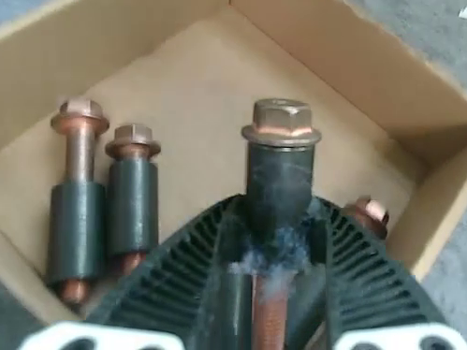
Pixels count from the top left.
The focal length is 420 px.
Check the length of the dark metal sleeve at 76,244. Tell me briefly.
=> I'd say 3 centimetres.
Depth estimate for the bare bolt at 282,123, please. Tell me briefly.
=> The bare bolt at 282,123 sits about 10 centimetres away.
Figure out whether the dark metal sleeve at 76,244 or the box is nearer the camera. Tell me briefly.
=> The closer one is the dark metal sleeve.
